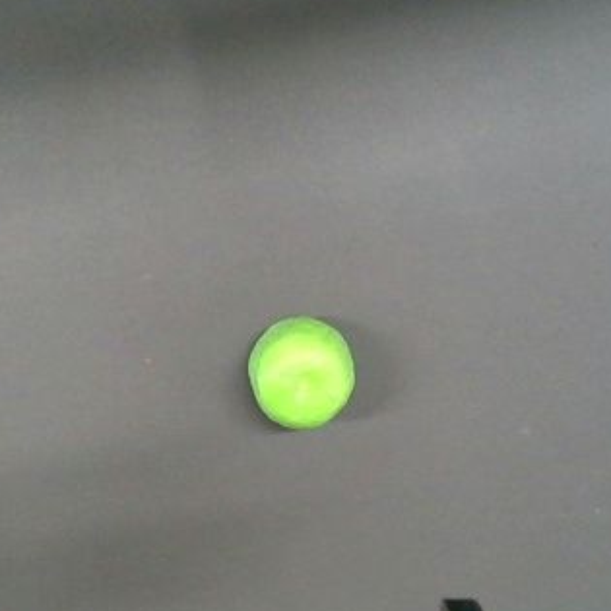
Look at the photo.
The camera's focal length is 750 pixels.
1. Give the pixel coordinates of a dark grey table.
[557, 167]
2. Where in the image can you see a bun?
not in this picture
